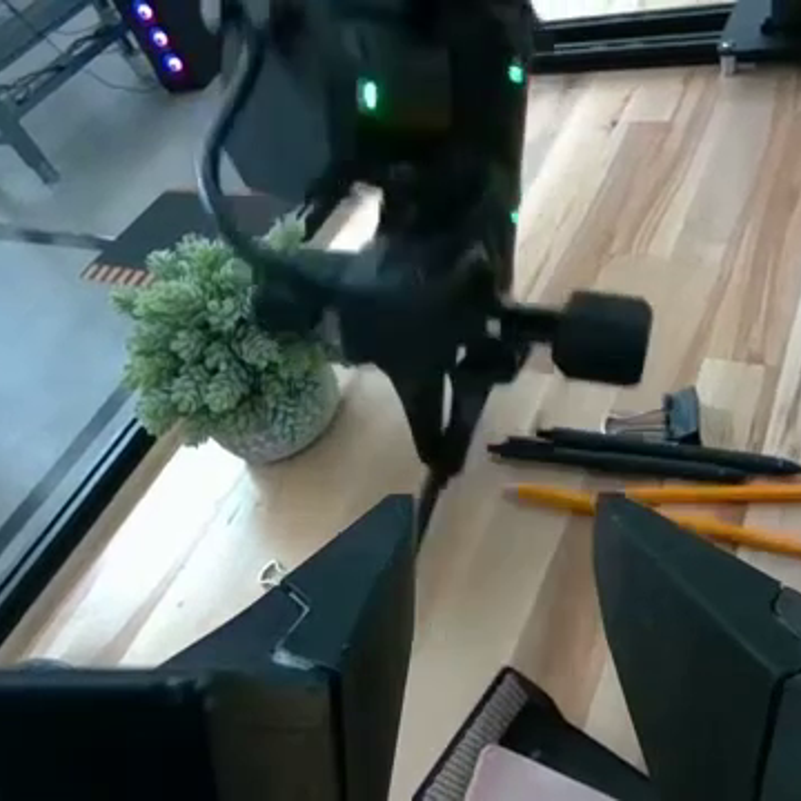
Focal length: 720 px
[request] If this photo were placed immediately to the left of another photo, would the green plant be closer to the join than to this photo's outer edge?
[reply] no
[request] Measuring sideways from the green plant, which edge of the frame, left or right, could a ruler reach only in the longest distance?
[reply] right
